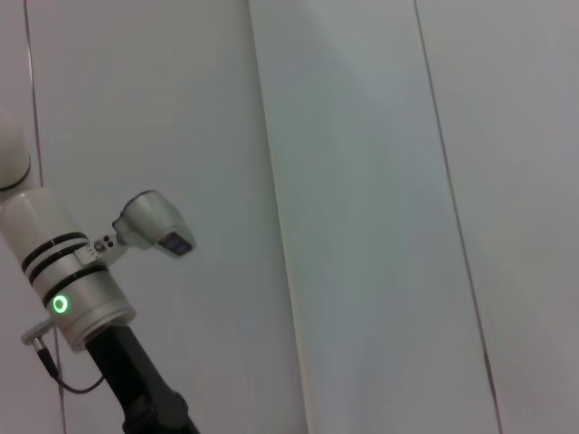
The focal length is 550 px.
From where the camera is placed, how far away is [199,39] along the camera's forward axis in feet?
3.086

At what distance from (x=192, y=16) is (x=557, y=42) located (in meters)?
0.588

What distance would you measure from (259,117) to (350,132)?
218 mm

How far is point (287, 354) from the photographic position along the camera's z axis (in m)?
0.954

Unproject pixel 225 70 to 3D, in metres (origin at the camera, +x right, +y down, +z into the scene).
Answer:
(-0.122, -0.258, 0.960)

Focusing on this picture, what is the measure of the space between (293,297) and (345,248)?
143 millimetres

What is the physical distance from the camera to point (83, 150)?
84.3 centimetres

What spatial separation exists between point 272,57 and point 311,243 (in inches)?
12.90

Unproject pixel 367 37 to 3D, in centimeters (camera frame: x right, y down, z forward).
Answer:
(10.4, -26.1, 79.3)

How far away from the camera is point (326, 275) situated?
87.0cm

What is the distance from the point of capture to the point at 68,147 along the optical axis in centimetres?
83.2

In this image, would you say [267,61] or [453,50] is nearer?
[453,50]

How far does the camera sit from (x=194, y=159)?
926 mm

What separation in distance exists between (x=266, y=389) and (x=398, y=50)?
58.5 centimetres

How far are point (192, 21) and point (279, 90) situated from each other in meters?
0.187

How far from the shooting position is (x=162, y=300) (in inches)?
34.46

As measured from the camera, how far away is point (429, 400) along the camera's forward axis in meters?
0.733

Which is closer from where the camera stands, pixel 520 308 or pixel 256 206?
pixel 520 308

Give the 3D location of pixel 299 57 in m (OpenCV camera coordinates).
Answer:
(0.007, -0.262, 0.894)

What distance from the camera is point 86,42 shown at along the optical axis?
0.856m

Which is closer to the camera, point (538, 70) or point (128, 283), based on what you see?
point (538, 70)
